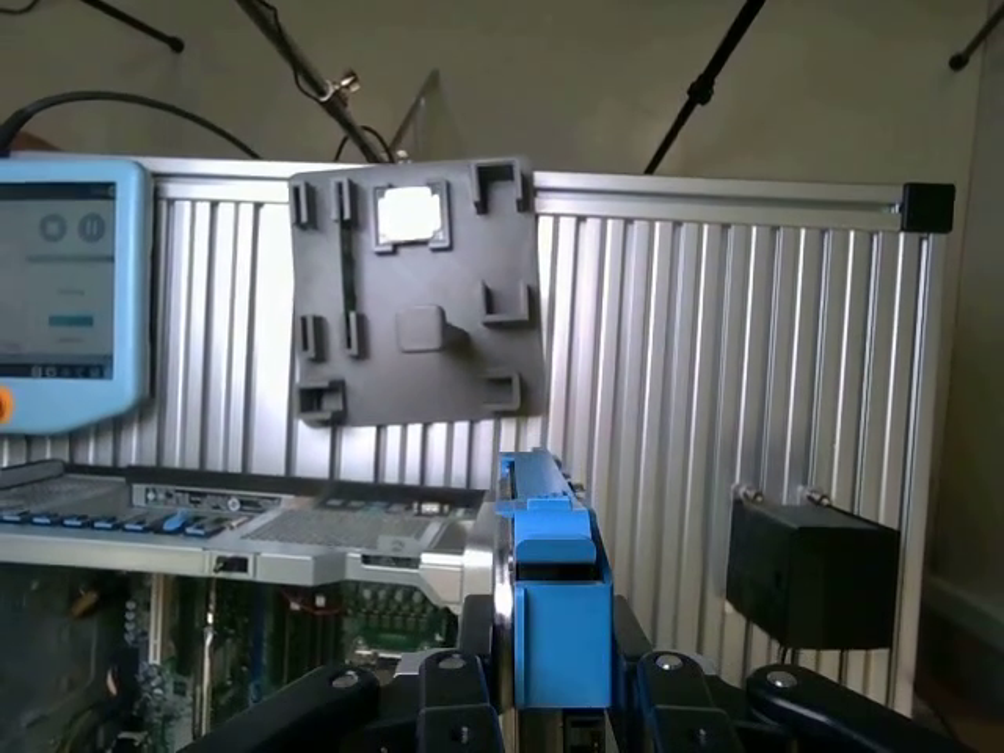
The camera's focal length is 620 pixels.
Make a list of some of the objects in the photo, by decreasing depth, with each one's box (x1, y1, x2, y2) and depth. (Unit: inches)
- gray plastic plate: [290, 158, 546, 425], 20.5 in
- corrugated metal panel: [0, 160, 941, 711], 20.2 in
- blue tablet controller: [0, 158, 152, 435], 20.0 in
- black box: [726, 500, 900, 649], 16.3 in

